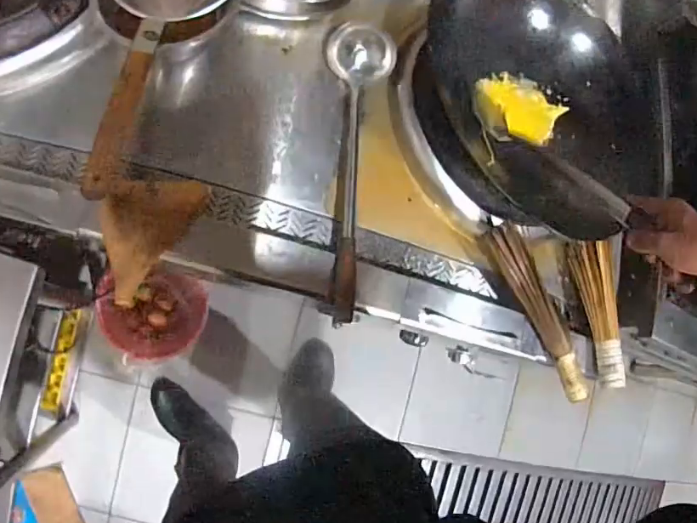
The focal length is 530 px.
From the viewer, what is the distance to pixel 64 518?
1.144 metres

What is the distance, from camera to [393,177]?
816 millimetres

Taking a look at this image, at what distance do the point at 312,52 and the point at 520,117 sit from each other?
35.4cm

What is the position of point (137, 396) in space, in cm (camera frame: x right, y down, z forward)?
(-55.8, 35.8, 128.0)

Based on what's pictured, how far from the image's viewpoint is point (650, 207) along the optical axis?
0.489 meters

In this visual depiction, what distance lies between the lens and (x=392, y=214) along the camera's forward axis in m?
0.811

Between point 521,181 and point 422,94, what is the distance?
8.15 inches

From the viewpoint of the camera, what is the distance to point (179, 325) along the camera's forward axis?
3.833 feet

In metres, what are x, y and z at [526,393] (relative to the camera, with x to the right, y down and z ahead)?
(0.601, 0.419, 1.625)

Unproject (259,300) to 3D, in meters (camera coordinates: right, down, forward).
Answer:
(-0.254, 0.111, 1.473)

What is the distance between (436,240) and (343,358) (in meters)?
0.699

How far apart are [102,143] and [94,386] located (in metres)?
0.933

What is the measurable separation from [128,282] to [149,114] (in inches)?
11.64

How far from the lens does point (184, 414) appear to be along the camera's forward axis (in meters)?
1.265

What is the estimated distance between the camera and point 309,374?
1.312 metres

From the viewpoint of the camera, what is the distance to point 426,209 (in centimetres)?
82.4

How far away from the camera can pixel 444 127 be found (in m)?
0.811
